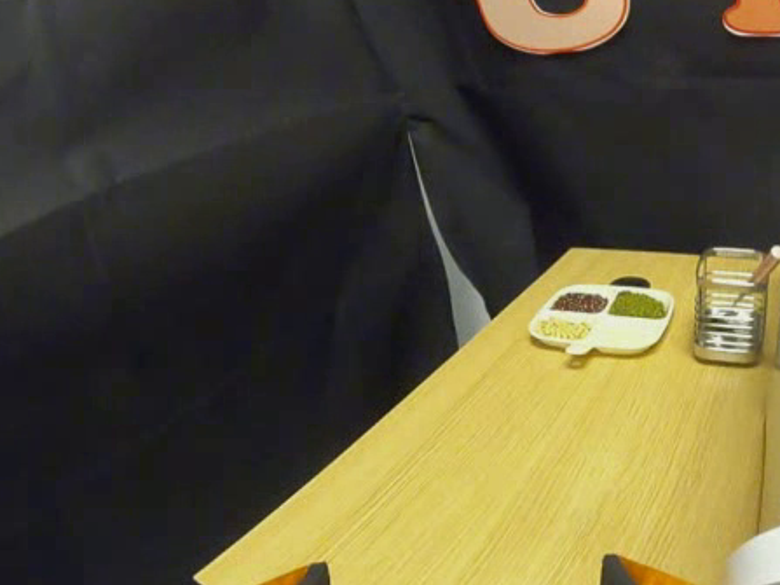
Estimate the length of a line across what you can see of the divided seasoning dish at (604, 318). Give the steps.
Actual size ≈ 16.0 cm
Opposite edges: (533, 320), (670, 320)
Apparent size = 670 - 533 = 137 px
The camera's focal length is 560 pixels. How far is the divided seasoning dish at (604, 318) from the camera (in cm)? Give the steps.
Depth = focal length · actual size / apparent size = 560 · 16.0 / 137 = 65.4 cm
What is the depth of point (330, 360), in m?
0.970
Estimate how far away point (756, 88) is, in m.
0.649
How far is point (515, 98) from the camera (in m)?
0.890
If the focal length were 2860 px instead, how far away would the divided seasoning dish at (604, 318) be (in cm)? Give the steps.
Depth = focal length · actual size / apparent size = 2860 · 16.0 / 137 = 334.0 cm
